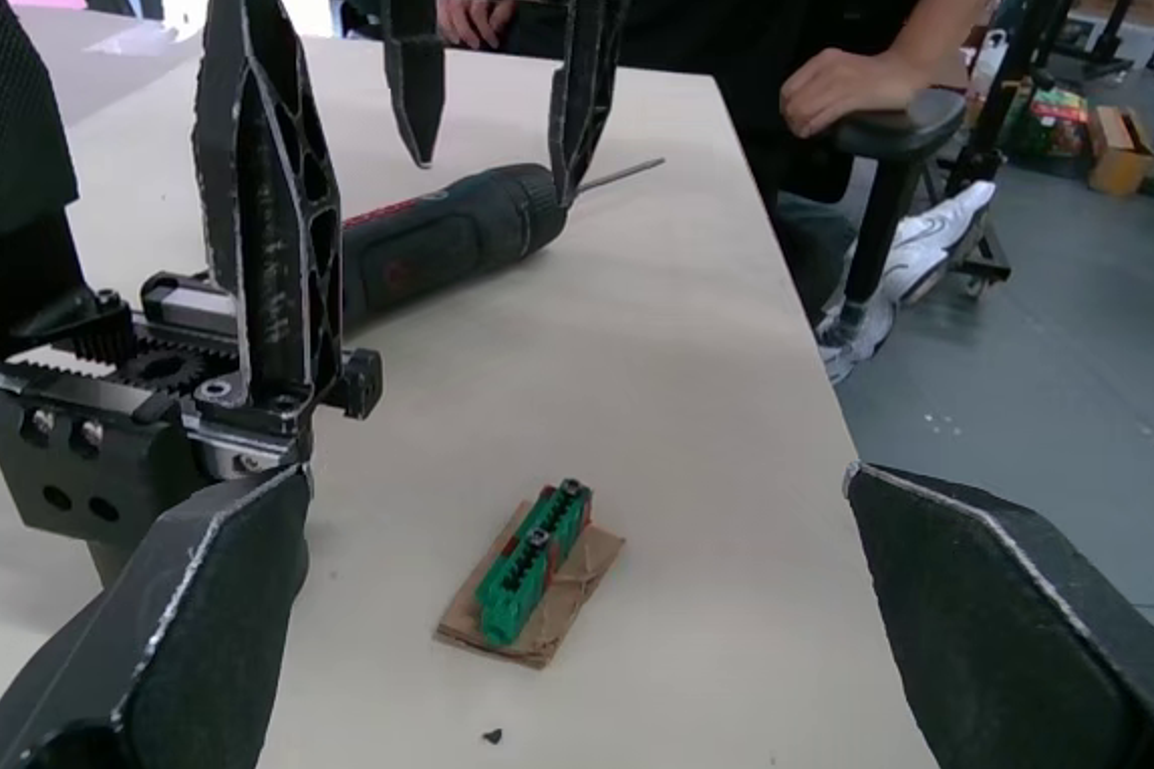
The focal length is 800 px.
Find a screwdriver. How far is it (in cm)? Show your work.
Position in the image: (419, 246)
Edge pixels: (428, 195), (462, 281)
Apparent span = √((462 - 428)² + (281 - 195)²) = 92 px
Actual span ≈ 3.5 cm
Distance from the camera = focal length × actual span / apparent span = 800 × 3.5 / 92 = 30.4 cm
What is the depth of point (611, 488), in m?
0.234
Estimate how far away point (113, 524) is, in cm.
14.5
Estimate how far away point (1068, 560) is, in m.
0.069
